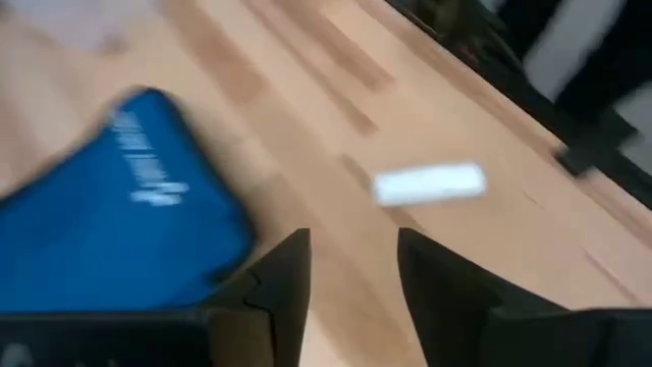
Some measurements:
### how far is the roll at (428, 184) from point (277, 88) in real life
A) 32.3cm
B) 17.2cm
B

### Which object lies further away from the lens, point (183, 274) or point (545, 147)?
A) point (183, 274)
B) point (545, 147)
B

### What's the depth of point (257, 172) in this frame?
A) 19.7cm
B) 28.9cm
B

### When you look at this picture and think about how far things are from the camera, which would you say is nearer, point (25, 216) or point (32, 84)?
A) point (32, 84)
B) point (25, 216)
B

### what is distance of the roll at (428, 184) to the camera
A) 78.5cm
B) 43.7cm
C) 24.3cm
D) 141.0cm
C

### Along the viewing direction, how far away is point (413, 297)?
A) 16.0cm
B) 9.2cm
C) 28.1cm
B

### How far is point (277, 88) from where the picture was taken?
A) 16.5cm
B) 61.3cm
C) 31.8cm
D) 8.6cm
C

